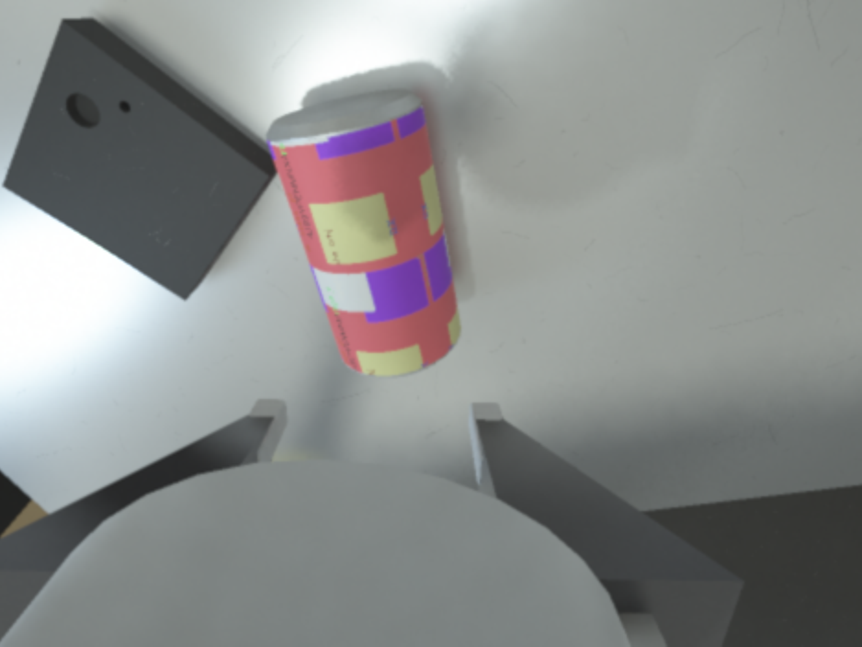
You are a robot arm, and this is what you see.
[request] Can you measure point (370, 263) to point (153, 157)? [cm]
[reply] 12 cm
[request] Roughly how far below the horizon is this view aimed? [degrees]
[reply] 55°
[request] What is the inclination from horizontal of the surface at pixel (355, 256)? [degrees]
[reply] 3°
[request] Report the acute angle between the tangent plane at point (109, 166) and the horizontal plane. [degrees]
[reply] 0°
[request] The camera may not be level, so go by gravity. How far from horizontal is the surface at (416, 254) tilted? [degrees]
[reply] 41°
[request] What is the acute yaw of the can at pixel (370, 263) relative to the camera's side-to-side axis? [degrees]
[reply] 80°
